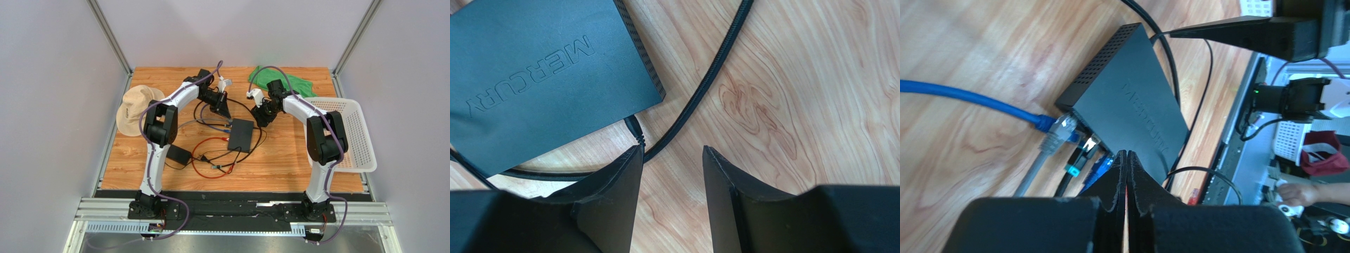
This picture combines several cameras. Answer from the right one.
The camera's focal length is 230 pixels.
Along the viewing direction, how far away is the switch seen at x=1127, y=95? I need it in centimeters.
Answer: About 19.9 cm.
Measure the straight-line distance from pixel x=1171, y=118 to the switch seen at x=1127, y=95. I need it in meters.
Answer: roughly 0.080 m
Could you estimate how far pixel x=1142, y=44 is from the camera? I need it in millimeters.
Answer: Its depth is about 201 mm.
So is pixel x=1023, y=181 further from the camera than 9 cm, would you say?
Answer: Yes.
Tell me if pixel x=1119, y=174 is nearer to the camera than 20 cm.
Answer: Yes.
